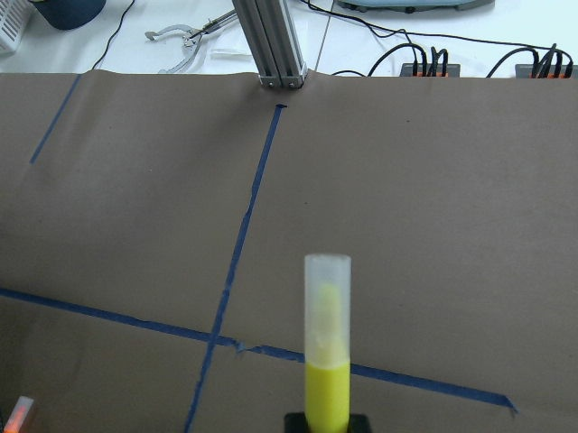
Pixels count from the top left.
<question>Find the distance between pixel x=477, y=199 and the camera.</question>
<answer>48.6 centimetres</answer>
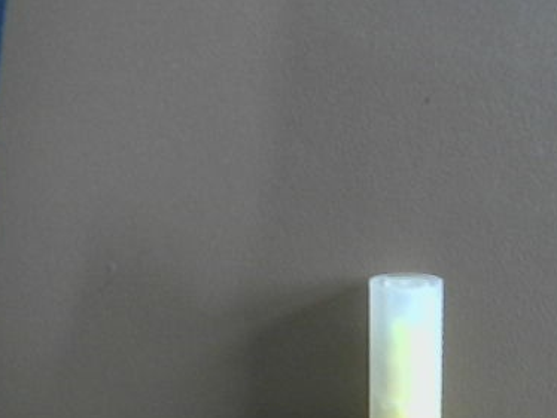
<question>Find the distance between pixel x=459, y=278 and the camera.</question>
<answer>15.0 centimetres</answer>
